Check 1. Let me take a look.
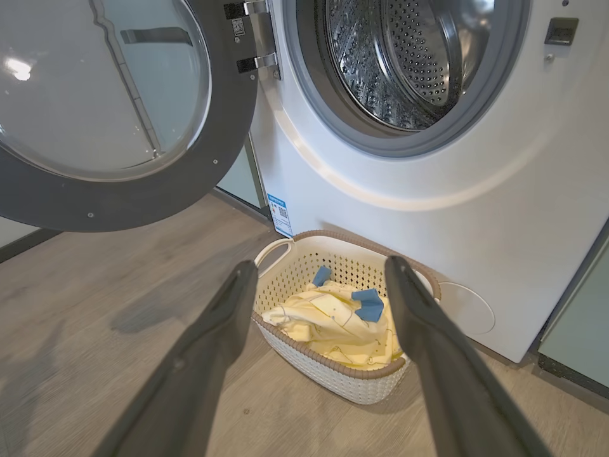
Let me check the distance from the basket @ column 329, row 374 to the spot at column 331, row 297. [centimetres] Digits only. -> 10.0
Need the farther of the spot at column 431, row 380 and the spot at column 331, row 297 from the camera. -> spot at column 331, row 297
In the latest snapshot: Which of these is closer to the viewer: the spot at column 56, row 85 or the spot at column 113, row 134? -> spot at column 56, row 85
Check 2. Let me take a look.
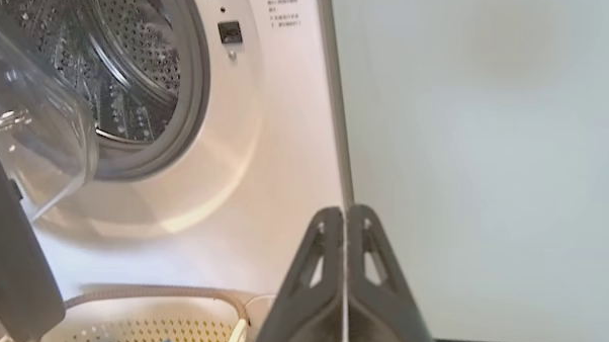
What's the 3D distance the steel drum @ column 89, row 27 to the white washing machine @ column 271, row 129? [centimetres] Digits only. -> 22.9
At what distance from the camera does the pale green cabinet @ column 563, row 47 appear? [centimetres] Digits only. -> 40.3
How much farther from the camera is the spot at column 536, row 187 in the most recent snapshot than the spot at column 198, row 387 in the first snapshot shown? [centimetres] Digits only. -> 41.2
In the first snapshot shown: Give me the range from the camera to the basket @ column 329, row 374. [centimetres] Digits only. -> 41.2
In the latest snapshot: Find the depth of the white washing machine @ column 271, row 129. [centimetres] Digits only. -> 51.8
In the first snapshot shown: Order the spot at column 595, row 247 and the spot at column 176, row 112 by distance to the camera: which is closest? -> spot at column 595, row 247
